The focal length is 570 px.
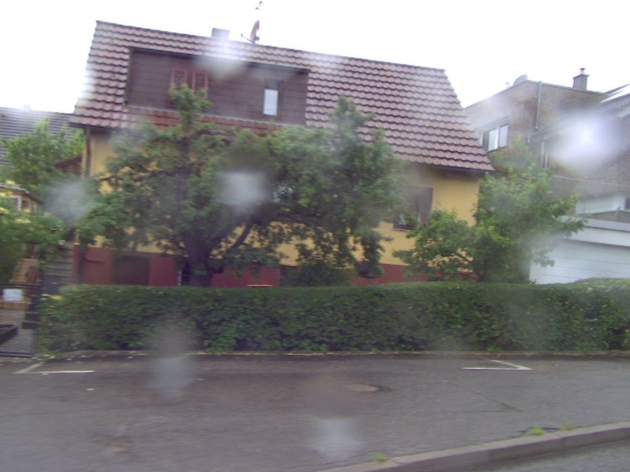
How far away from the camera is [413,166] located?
15138 mm

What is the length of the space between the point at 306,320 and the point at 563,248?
9.90 m

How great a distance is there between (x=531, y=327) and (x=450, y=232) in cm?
237

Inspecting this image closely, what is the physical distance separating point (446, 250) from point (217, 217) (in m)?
5.17

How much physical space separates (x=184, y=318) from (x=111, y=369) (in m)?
1.58

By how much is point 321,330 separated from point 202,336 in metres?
2.25

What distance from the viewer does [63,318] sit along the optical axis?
9705mm

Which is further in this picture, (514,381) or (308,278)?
(308,278)

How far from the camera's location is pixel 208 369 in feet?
33.5

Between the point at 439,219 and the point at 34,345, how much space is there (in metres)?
8.03

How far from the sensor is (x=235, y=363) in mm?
8574

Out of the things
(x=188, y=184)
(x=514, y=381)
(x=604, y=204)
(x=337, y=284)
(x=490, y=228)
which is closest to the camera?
(x=514, y=381)

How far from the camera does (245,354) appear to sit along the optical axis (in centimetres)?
1027

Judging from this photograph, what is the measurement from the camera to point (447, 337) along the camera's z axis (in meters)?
11.5

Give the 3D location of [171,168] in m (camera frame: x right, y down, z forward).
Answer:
(-2.59, -1.17, 10.06)

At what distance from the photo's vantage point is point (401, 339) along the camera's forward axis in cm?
1134

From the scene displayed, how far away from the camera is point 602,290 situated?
39.9 ft

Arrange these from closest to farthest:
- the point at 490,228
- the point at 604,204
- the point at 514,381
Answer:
the point at 514,381 < the point at 490,228 < the point at 604,204

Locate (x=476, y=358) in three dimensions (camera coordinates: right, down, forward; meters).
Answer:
(2.72, 2.02, 10.09)

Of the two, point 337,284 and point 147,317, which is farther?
point 337,284

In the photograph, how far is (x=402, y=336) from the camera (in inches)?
442

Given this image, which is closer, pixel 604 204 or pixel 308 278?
pixel 308 278

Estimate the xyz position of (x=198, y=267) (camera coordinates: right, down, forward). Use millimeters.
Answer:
(-2206, 561, 10518)
